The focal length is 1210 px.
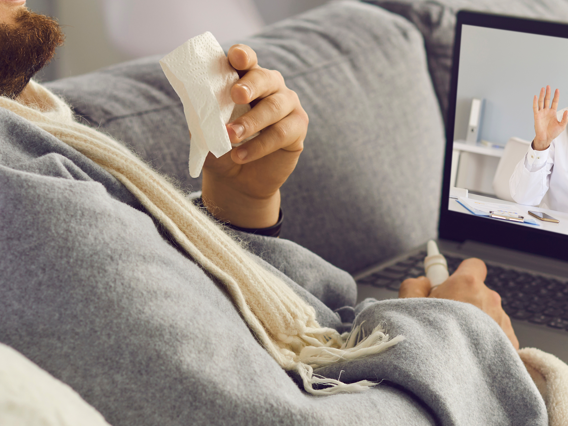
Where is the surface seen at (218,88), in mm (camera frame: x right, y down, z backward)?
(-55, -104, -1019)

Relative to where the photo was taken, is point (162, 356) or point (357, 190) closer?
point (162, 356)

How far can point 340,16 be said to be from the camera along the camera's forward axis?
5.46 feet

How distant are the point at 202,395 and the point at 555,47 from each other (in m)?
0.63

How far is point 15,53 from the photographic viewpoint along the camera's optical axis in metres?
1.09

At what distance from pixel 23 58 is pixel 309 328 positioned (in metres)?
0.36

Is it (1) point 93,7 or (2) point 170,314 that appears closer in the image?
(2) point 170,314

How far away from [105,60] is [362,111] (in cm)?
246

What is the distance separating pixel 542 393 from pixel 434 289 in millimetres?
193

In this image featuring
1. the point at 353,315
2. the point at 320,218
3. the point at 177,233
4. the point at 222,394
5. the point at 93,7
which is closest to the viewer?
the point at 222,394

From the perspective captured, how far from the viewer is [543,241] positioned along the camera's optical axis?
1315 millimetres

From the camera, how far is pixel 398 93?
1598 mm

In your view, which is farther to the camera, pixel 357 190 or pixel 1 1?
pixel 357 190

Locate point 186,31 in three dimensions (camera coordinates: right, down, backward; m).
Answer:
(-0.23, -0.44, -2.94)

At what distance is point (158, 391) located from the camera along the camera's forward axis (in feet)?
2.66

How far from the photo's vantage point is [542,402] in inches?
38.6

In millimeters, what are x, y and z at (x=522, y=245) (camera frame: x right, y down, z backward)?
(266, 36, -1340)

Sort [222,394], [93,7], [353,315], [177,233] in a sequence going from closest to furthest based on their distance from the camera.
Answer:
[222,394], [177,233], [353,315], [93,7]

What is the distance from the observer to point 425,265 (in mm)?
1314

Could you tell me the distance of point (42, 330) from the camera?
81cm

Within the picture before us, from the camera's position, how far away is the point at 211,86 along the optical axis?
1010 mm

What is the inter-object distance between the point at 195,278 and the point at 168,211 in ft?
0.33

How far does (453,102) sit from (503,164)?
0.45 feet
